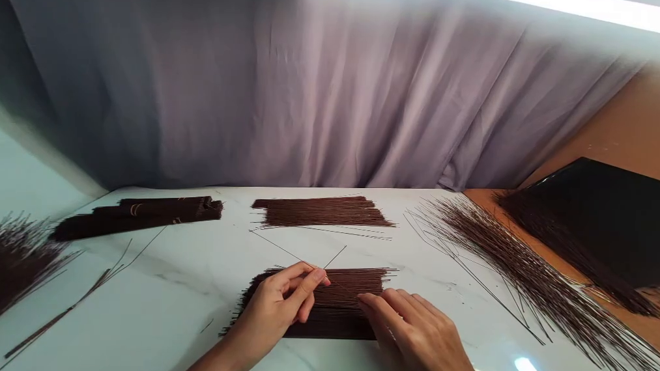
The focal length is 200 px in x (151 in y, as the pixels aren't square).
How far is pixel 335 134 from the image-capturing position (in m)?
0.51

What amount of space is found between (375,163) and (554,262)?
44.2 cm

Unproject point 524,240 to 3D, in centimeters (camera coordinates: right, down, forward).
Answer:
(40.2, 14.8, 44.9)

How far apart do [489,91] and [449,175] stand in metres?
0.30

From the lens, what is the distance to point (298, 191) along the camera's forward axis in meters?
0.61

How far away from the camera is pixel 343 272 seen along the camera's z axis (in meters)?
0.37

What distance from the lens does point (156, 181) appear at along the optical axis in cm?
58.4

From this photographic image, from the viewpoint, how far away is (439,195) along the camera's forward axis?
0.61 metres

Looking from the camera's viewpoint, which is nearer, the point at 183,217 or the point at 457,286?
the point at 457,286

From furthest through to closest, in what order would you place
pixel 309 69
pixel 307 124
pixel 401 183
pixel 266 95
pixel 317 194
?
1. pixel 401 183
2. pixel 317 194
3. pixel 307 124
4. pixel 266 95
5. pixel 309 69

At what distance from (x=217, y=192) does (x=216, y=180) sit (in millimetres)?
48

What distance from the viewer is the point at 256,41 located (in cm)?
33.6

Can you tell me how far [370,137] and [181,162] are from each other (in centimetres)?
51.1

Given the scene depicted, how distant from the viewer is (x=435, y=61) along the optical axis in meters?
0.35

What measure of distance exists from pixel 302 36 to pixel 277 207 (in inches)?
18.49

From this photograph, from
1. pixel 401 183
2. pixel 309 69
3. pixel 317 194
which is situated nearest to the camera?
pixel 309 69

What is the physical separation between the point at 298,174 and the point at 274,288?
0.39 meters

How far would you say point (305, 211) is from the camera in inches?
20.25

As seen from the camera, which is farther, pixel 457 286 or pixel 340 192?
pixel 340 192

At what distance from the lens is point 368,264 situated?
39.5 centimetres

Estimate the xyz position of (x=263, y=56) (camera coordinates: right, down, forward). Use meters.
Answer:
(-0.123, -0.317, 0.343)

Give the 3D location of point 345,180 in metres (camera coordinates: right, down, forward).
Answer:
(0.048, -0.022, 0.618)
